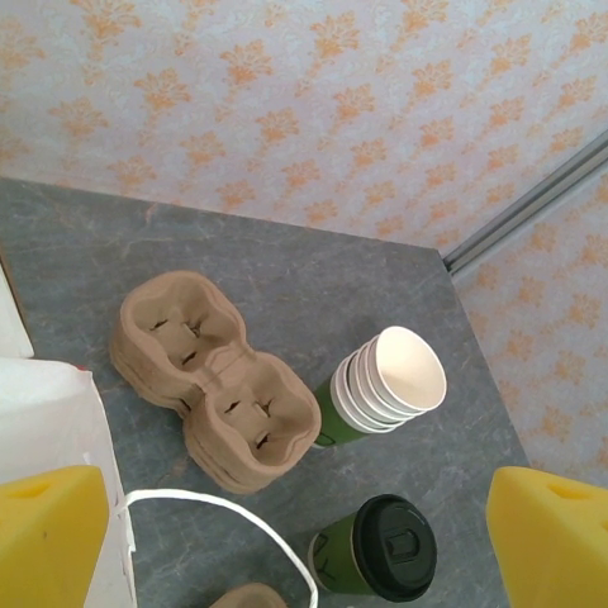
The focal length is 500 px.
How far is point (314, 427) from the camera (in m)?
0.47
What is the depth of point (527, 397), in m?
0.84
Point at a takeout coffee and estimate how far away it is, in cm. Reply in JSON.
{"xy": [379, 552], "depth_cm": 42.0}
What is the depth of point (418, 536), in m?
0.45
